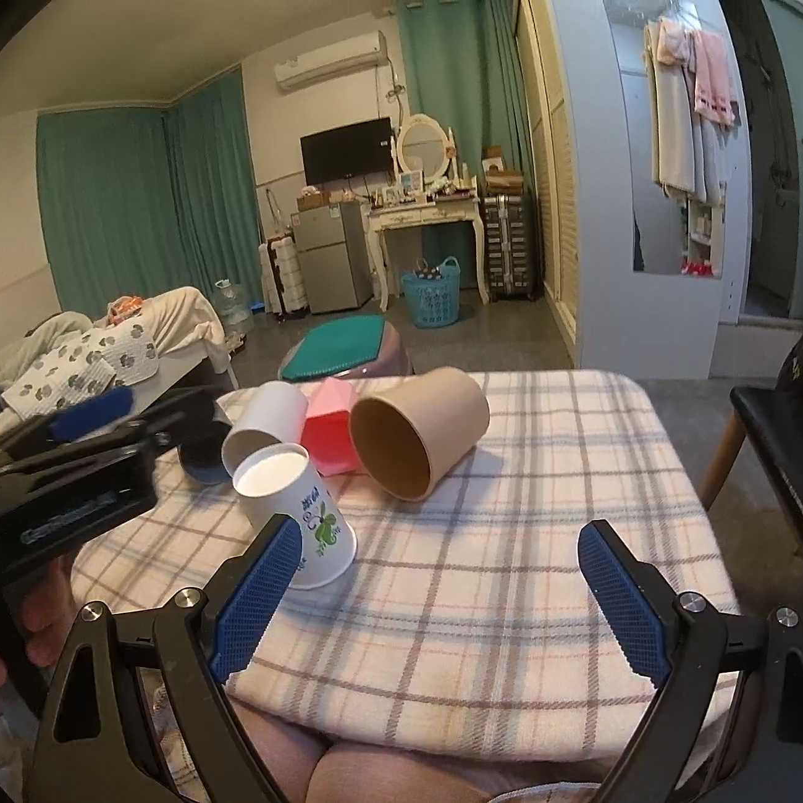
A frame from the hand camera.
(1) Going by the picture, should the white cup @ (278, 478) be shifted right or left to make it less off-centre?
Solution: right
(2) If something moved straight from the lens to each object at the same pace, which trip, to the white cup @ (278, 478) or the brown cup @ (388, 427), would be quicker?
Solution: the white cup
